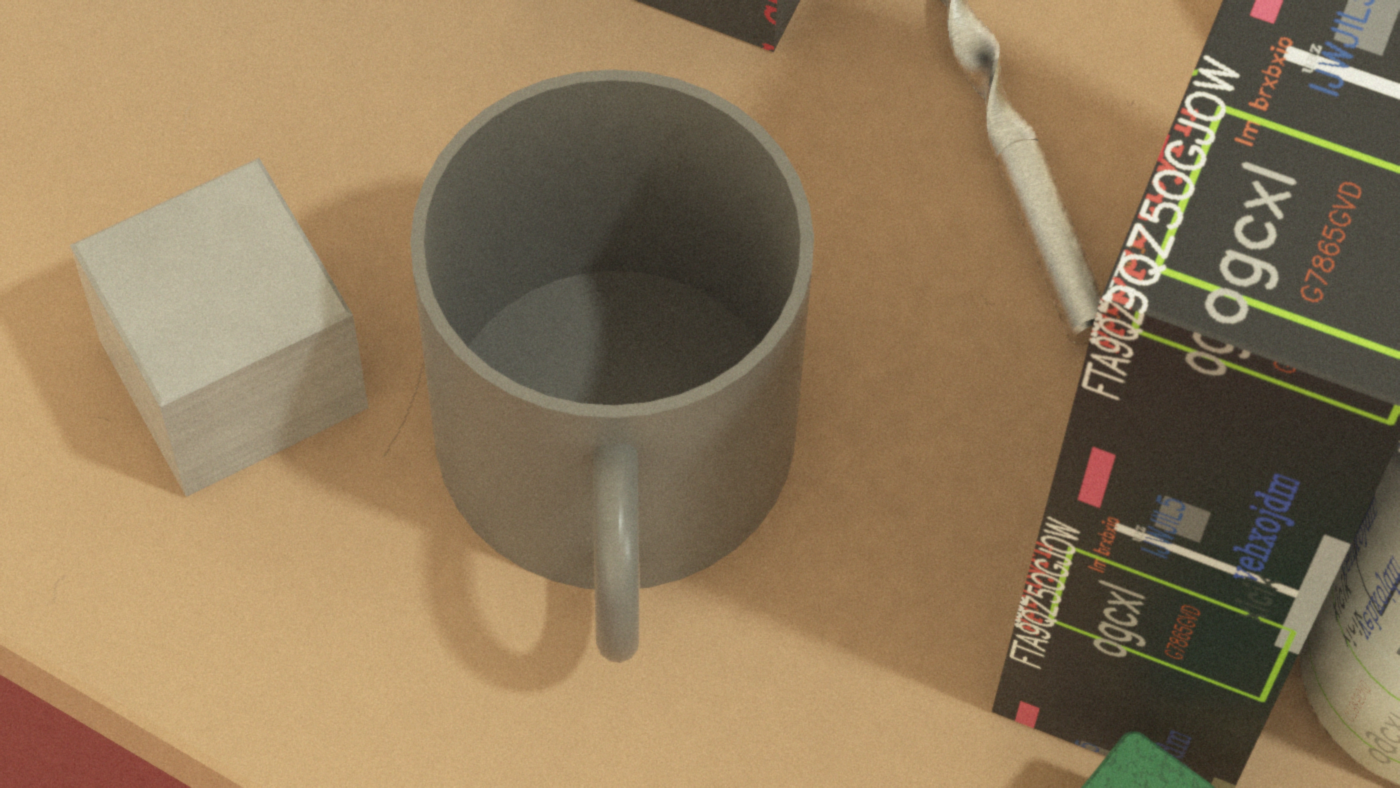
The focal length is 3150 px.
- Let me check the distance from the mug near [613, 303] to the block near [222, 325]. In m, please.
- 0.107 meters
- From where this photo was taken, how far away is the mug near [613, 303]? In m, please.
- 0.799 meters
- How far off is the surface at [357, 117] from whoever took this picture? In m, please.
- 0.828 meters
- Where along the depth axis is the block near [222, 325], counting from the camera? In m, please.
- 0.741 meters
